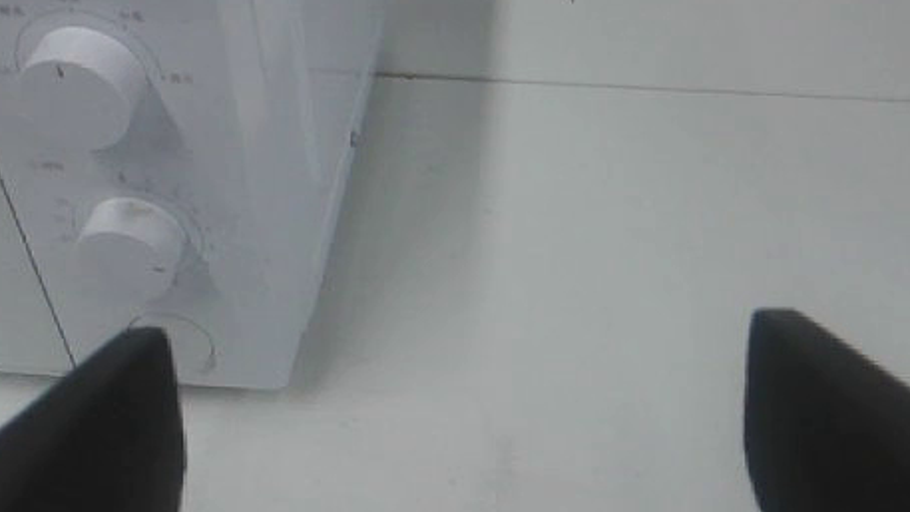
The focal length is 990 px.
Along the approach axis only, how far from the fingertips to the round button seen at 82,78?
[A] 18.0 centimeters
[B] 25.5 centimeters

[A]

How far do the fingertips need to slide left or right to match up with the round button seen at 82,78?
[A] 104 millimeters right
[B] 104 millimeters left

[B]

